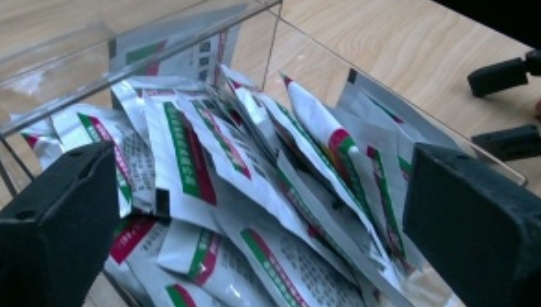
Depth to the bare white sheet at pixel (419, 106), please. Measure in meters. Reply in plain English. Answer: The camera can't see the bare white sheet from here.
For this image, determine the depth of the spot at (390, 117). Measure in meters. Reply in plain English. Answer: The distance between the camera and the spot at (390, 117) comes out to 0.166 m.
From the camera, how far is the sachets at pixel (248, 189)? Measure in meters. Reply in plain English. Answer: The distance from the camera to the sachets at pixel (248, 189) is 0.124 m.
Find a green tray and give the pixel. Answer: The camera can't see the green tray from here.
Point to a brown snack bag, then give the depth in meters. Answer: I can't spot any brown snack bag.
